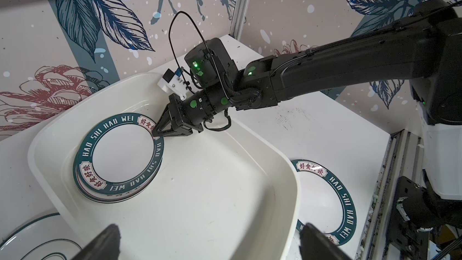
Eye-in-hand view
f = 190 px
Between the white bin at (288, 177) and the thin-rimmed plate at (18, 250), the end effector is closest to the white bin.
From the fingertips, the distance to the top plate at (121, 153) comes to 38.6 cm.
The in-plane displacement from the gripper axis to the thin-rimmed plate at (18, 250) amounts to 31.8 cm to the left and 22.7 cm down.
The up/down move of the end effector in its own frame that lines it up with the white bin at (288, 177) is 17.1 cm down.
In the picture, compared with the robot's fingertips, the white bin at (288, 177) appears higher.
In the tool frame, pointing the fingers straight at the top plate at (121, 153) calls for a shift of 19.5 cm to the left and 15.6 cm down.
